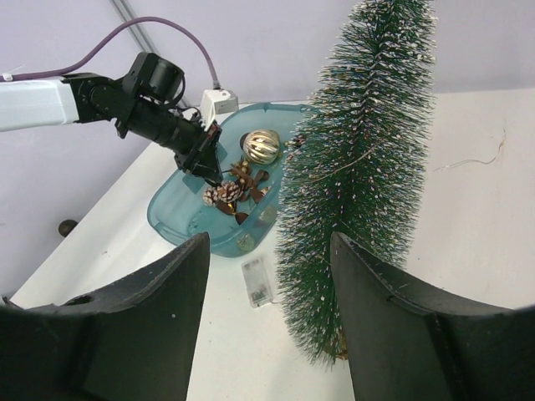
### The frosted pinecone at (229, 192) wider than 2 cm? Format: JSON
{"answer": true}

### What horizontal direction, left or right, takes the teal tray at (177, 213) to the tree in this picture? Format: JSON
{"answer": "right"}

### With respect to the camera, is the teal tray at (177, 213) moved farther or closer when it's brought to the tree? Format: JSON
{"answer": "closer"}

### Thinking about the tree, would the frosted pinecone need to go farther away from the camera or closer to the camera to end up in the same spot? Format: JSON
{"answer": "closer"}

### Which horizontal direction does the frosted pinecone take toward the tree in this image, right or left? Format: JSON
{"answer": "right"}

